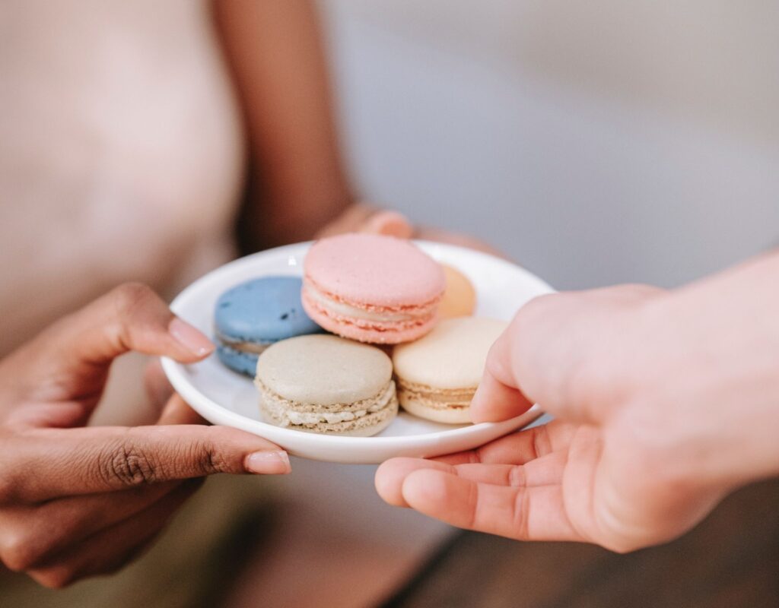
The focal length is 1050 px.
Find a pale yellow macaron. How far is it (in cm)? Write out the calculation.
Pixel: (445, 368)
Endpoints: (410, 412), (485, 318)
Span in the image = √((485 - 410)² + (412 - 318)²) = 120 px
Physical span ≈ 3.9 cm
Distance from the camera = focal length · physical span / span in the image = 1050 · 3.9 / 120 = 34.1 cm
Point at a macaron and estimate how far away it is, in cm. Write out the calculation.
Pixel: (371, 288)
Endpoints: (304, 274), (440, 300)
Span in the image = √((440 - 304)² + (300 - 274)²) = 138 px
Physical span ≈ 4.6 cm
Distance from the camera = focal length · physical span / span in the image = 1050 · 4.6 / 138 = 35.0 cm
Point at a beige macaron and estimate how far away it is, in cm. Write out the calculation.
Pixel: (326, 386)
Endpoints: (256, 375), (396, 398)
Span in the image = √((396 - 256)² + (398 - 375)²) = 142 px
Physical span ≈ 4.4 cm
Distance from the camera = focal length · physical span / span in the image = 1050 · 4.4 / 142 = 32.5 cm
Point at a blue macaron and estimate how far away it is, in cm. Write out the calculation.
Pixel: (259, 319)
Endpoints: (217, 352), (301, 286)
Span in the image = √((301 - 217)² + (352 - 286)²) = 107 px
Physical span ≈ 3.7 cm
Distance from the camera = focal length · physical span / span in the image = 1050 · 3.7 / 107 = 36.3 cm
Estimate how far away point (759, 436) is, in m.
0.24
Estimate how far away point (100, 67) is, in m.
0.43
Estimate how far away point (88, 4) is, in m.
0.42
